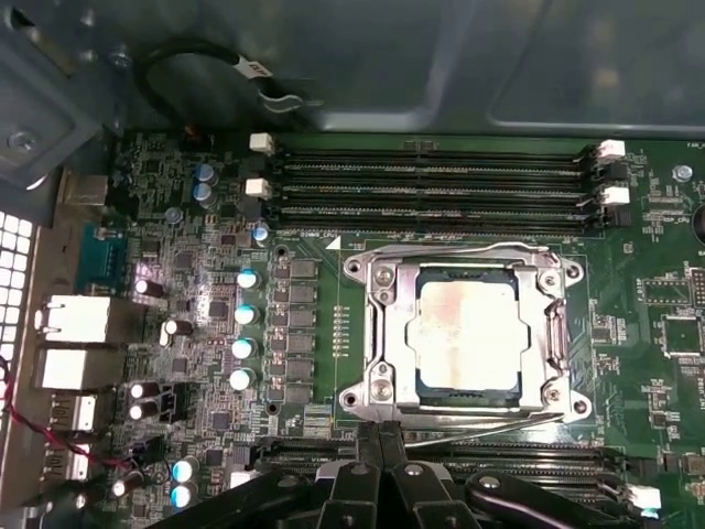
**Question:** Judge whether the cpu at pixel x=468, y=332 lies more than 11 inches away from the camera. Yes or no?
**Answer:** no

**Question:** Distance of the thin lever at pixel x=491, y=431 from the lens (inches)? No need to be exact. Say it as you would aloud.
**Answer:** seven inches

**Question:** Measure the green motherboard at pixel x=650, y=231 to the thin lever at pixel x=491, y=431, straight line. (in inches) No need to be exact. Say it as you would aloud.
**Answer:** four inches

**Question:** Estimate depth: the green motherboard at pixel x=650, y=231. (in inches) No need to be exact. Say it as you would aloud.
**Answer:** eight inches

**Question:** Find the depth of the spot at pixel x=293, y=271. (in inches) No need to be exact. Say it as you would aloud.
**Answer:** seven inches

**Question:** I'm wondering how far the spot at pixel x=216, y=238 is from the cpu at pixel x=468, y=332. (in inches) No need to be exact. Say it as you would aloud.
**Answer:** five inches

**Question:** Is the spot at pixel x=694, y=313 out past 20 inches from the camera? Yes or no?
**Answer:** no

